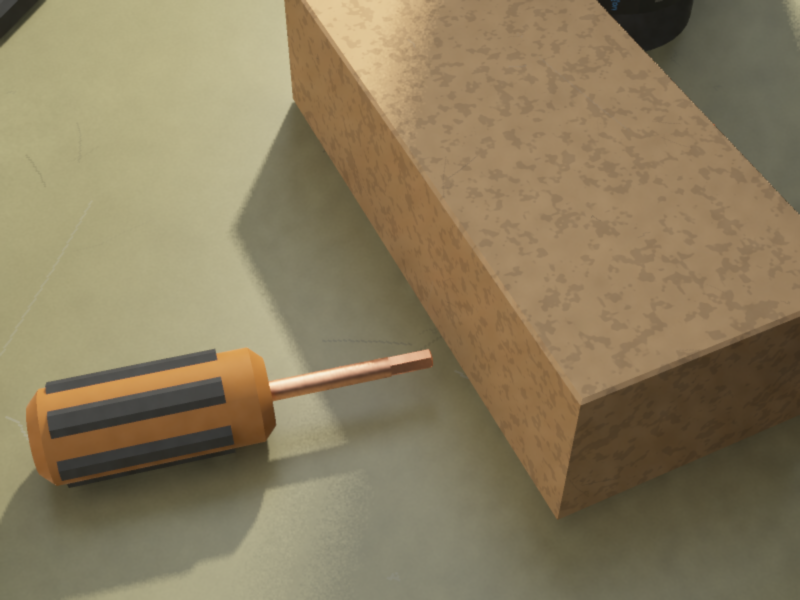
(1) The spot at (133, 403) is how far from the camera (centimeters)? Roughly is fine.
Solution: 26
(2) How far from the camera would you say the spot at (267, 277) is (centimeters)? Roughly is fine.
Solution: 31
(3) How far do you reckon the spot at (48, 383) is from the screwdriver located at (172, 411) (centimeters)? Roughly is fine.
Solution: 3
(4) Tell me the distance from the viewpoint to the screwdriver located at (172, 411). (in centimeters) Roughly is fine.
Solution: 26
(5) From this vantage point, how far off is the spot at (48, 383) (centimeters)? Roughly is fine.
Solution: 26
